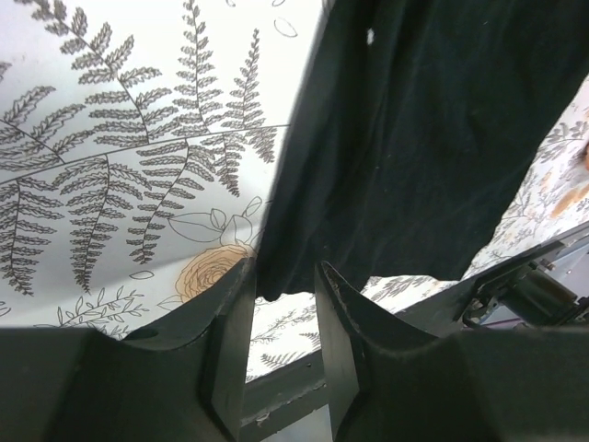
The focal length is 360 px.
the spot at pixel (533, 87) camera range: 18.0 cm
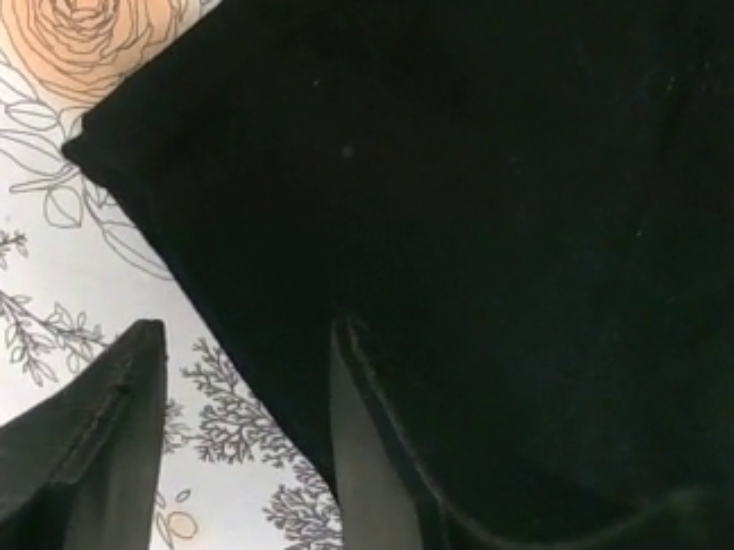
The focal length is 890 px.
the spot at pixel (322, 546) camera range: 19.8 cm
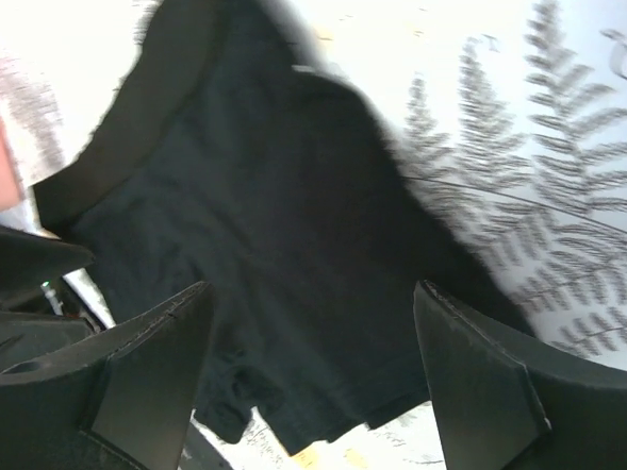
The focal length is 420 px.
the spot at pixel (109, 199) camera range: 28.4 cm
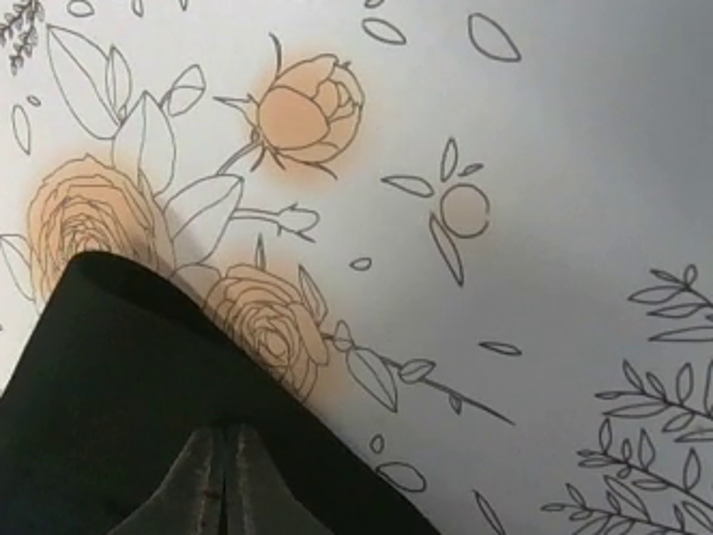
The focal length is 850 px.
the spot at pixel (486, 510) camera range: 13.1 cm
